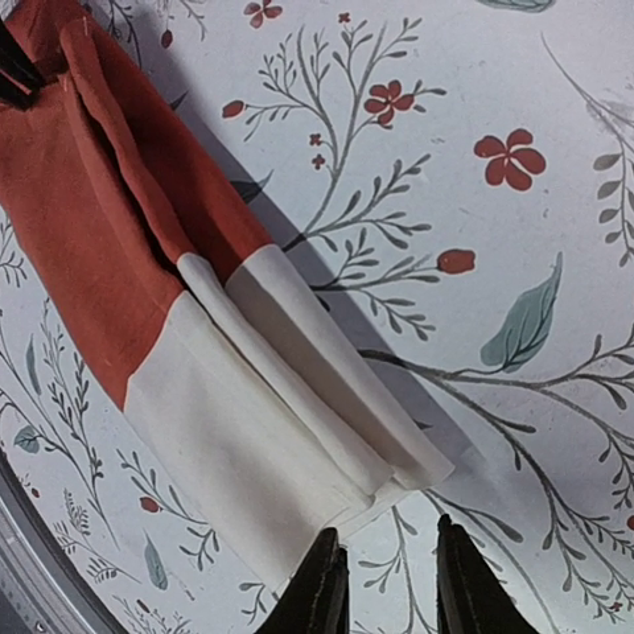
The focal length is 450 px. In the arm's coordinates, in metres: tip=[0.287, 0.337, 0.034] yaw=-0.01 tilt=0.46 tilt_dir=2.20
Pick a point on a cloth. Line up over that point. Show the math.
Cloth: pixel (190, 316)
Spot straight below the gripper: (417, 494)
Gap right in the image ~ -0.056 m
Gap up in the image ~ 0.051 m
Image right, in the arm's axes = (cos(yaw), sin(yaw)) = (cos(-0.01), sin(-0.01)) = (1.000, -0.010)
Image up, in the arm's axes = (-sin(yaw), cos(yaw)) = (0.010, 1.000)
Move = gap right * image right + gap up * image up = -0.056 * (1.000, -0.010) + 0.051 * (0.010, 1.000) = (-0.055, 0.052) m
New position = tip + move = (0.287, 0.337) + (-0.055, 0.052) = (0.232, 0.389) m
Distance to move = sqrt((-0.055)**2 + 0.052**2) = 0.076 m
Already lined up (within 0.02 m)? 0.076 >= 0.02, so no
